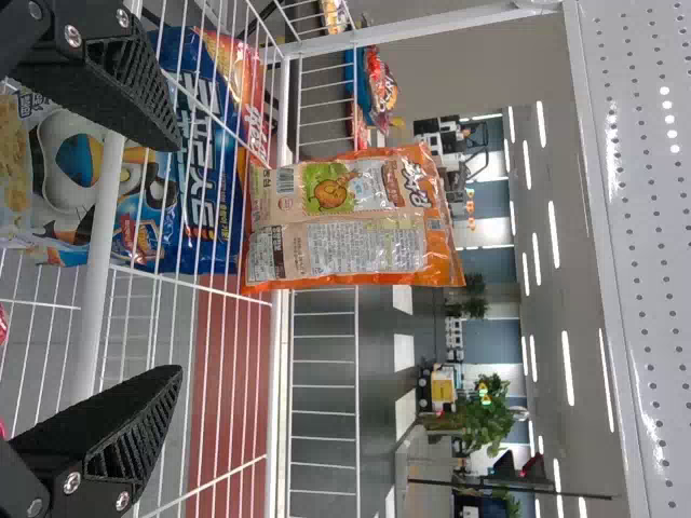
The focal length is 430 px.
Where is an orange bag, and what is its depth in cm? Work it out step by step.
Location: (358, 216)
Edges: (252, 221), (449, 215)
Size in pixels = √((449 - 252)² + (221 - 215)²) = 197 px
Real size ≈ 20.4 cm
Distance from the camera = focal length × real size / size in pixels = 430 × 20.4 / 197 = 44.5 cm
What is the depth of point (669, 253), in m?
0.39
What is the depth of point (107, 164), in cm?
27.7
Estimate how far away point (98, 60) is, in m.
0.11
